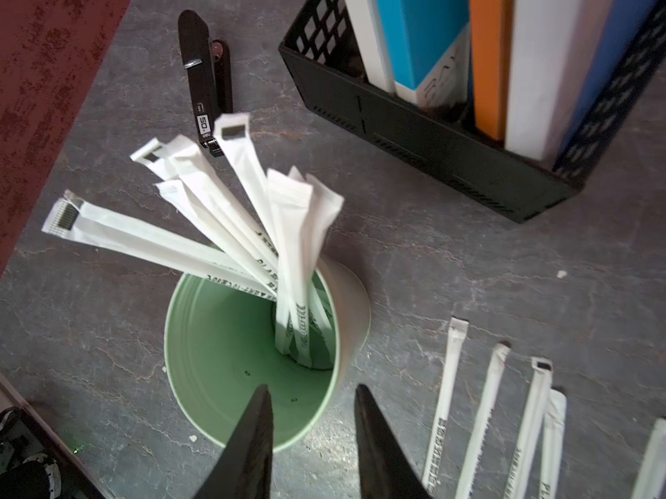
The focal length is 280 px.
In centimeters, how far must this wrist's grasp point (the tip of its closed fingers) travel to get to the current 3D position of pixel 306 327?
8.7

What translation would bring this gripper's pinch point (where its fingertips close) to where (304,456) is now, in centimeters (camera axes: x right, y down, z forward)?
(-2.4, 14.3, 18.5)

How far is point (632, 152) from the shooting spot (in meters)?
0.258

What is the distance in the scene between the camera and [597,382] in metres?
0.243

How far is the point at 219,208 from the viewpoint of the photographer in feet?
0.389

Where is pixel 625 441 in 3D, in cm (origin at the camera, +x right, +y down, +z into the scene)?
(22.5, 13.9, 23.5)

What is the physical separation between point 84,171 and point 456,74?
1.626 ft

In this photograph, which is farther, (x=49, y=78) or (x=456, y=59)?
(x=49, y=78)

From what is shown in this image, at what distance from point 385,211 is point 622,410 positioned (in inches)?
9.41

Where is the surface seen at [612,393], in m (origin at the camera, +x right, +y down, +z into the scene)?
(0.221, 0.107, 0.240)

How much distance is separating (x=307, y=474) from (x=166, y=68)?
507 mm

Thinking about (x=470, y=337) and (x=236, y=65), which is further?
(x=236, y=65)

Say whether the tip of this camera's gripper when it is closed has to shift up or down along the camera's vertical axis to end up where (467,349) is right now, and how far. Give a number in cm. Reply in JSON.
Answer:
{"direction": "down", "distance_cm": 3.5}

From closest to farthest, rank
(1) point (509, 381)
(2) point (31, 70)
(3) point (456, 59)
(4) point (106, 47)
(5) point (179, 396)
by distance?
1. (5) point (179, 396)
2. (3) point (456, 59)
3. (1) point (509, 381)
4. (2) point (31, 70)
5. (4) point (106, 47)

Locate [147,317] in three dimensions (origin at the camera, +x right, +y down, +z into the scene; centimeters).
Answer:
(-23.3, 8.0, 33.8)

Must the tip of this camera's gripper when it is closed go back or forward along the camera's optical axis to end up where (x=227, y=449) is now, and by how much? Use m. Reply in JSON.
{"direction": "back", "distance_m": 0.027}

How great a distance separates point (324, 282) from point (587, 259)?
25.0 cm

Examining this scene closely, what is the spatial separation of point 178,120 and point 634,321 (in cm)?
51.7

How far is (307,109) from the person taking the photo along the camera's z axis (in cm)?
32.8

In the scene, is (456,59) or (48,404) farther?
(48,404)

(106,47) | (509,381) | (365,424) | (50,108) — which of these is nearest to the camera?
(365,424)

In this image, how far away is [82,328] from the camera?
357 mm

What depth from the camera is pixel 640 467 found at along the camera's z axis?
0.759 feet

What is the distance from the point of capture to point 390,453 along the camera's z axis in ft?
0.223

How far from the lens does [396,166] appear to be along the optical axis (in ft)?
0.976

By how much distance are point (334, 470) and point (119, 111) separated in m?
0.516

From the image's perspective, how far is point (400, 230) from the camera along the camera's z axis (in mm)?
289
